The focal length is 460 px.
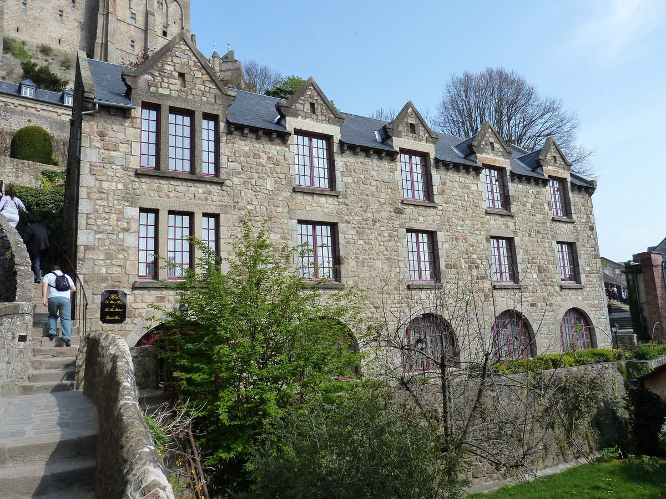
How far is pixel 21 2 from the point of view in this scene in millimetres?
50125

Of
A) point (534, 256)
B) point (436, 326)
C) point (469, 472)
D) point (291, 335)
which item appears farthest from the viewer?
point (534, 256)

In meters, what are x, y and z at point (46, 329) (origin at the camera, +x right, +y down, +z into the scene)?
(-5.27, 1.47, 8.47)

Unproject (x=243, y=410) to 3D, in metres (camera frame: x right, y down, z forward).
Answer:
(-1.31, 2.37, 6.79)

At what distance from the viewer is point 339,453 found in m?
5.25

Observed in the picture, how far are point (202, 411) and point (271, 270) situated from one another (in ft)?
7.83

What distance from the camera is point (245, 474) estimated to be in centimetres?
654

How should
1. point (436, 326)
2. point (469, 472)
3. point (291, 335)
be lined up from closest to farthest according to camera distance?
point (291, 335) < point (469, 472) < point (436, 326)

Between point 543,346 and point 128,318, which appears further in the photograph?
point 543,346

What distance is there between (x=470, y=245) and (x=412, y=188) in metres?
2.60

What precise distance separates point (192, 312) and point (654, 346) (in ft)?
51.1

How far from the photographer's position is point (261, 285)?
26.9ft

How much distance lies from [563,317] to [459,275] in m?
5.03

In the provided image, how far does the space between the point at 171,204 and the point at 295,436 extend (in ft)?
22.1

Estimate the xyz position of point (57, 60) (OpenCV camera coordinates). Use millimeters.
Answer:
(-30311, -20787, 50656)

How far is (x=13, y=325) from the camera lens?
6.31 m

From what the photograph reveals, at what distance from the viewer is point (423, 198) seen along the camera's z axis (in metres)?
14.2

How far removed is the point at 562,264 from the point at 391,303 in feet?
25.9

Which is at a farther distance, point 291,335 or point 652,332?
point 652,332

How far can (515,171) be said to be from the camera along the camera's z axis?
16172 millimetres

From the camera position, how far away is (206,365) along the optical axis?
668 cm

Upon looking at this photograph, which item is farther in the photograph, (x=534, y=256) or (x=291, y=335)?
(x=534, y=256)

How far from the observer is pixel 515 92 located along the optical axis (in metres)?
28.8
